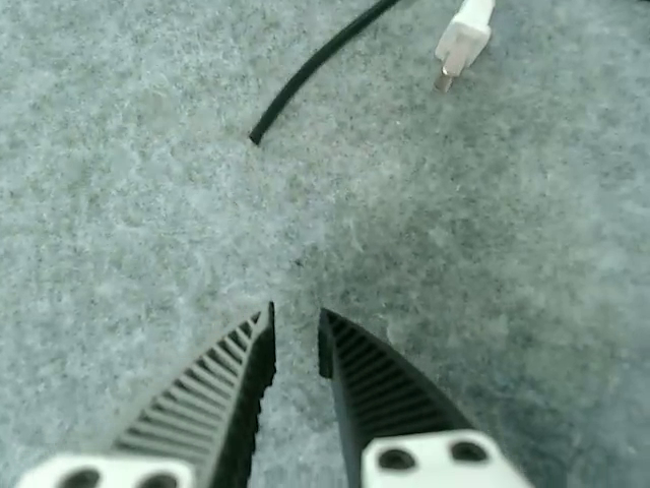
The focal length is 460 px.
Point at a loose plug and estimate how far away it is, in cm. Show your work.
Position in the image: (463, 33)
Opposite edges: (445, 31), (479, 53)
Size in pixels = sqrt((479 - 445)**2 + (53 - 31)**2) = 40 px
True size ~ 1.3 cm
Depth = focal length * true size / size in pixels = 460 * 1.3 / 40 = 14.9 cm
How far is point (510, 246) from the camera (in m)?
0.143
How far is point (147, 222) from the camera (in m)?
0.154
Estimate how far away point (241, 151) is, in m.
0.157
